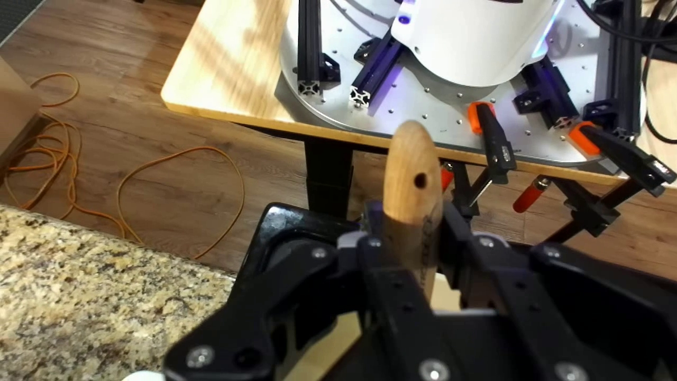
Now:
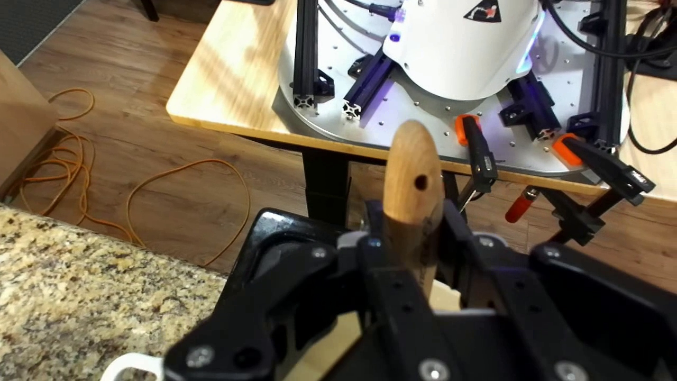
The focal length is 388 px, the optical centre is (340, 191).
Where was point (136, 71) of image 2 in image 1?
[122, 55]
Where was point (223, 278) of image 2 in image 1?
[229, 277]
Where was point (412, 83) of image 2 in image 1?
[423, 68]
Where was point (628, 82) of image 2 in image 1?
[643, 68]
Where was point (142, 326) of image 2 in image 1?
[144, 329]
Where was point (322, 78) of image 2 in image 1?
[328, 63]
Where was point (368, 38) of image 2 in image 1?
[374, 20]
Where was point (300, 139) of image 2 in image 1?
[305, 129]
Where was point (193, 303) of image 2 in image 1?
[197, 303]
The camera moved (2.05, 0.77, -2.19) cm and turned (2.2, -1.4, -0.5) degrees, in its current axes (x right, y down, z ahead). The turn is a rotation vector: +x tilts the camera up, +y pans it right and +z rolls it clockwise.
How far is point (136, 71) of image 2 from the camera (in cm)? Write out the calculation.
Same point in image 1: (122, 55)
Lens distortion: small
With the camera's turn undone = (122, 55) rotated by (-2.2, 1.4, 0.5) degrees = (138, 71)
Parallax in x = 138 − 136 = 2 px, too small to triangulate
Estimated depth ≈ 168.3 cm
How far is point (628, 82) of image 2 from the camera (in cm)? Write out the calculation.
Same point in image 1: (643, 68)
Lens distortion: small
With the camera's turn undone = (643, 68) rotated by (-2.2, 1.4, 0.5) degrees = (656, 85)
Parallax in x = 656 − 628 = 28 px
Pixels from centre = 656 − 340 = 316 px
Depth = (focal length × move right − pixels from centre × move ahead) / parallax = (388 × 2.05 − 316 × (-2.19)) / 28 = (795.4 − (-692.04)) / 28 = 1487.44 / 28 = 53.1 cm
